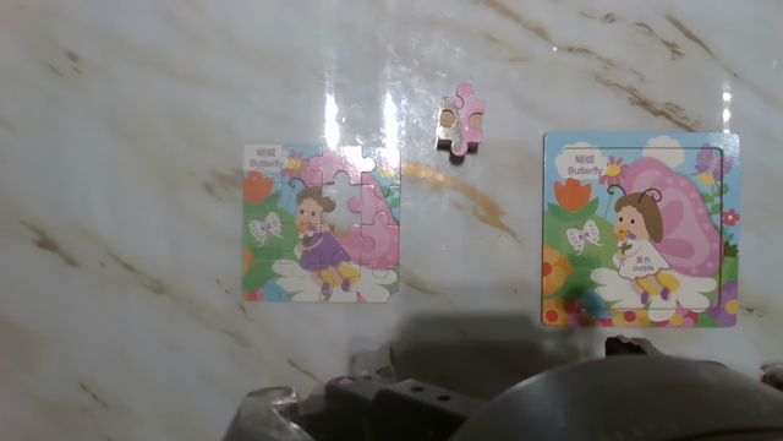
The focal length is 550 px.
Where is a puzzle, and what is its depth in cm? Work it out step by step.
Pixel: (316, 259)
Edges: (244, 222), (398, 225)
Size in pixels = √((398 - 244)² + (225 - 222)²) = 154 px
Physical size ≈ 11.8 cm
Distance = focal length · physical size / size in pixels = 550 · 11.8 / 154 = 42.1 cm
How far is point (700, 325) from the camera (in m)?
0.42
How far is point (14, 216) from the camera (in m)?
0.42
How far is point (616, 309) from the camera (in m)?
0.43
